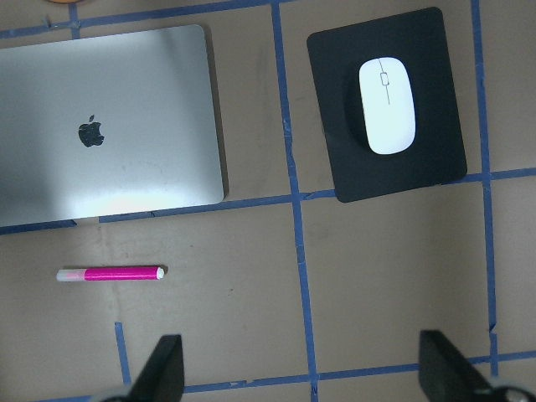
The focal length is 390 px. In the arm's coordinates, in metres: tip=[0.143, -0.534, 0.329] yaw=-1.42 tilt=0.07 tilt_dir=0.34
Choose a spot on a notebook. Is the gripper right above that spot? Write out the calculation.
Notebook: pixel (109, 126)
Spot straight below the gripper: (283, 235)
Offset right in the picture ≈ -0.212 m
Offset up in the picture ≈ 0.142 m
Picture right, in the arm's axes = (cos(yaw), sin(yaw)) = (cos(-1.42), sin(-1.42)) = (0.150, -0.989)
Picture up, in the arm's axes = (-sin(yaw), cos(yaw)) = (0.989, 0.150)
Move = offset right · picture right + offset up · picture up = -0.212 · (0.150, -0.989) + 0.142 · (0.989, 0.150) = (0.109, 0.231) m
New position = tip + move = (0.143, -0.534) + (0.109, 0.231) = (0.252, -0.303) m
Length of the move = √(0.109² + 0.231²) = 0.255 m
Lined up (within 0.02 m)? 0.255 ≥ 0.02, so no
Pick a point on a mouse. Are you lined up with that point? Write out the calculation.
Mouse: pixel (383, 79)
Spot straight below the gripper: (283, 235)
Offset right in the picture ≈ 0.120 m
Offset up in the picture ≈ 0.184 m
Picture right, in the arm's axes = (cos(yaw), sin(yaw)) = (cos(-1.42), sin(-1.42)) = (0.150, -0.989)
Picture up, in the arm's axes = (-sin(yaw), cos(yaw)) = (0.989, 0.150)
Move = offset right · picture right + offset up · picture up = 0.120 · (0.150, -0.989) + 0.184 · (0.989, 0.150) = (0.200, -0.091) m
New position = tip + move = (0.143, -0.534) + (0.200, -0.091) = (0.343, -0.625) m
Length of the move = √(0.200² + (-0.091)²) = 0.220 m
Lined up (within 0.02 m)? 0.220 ≥ 0.02, so no
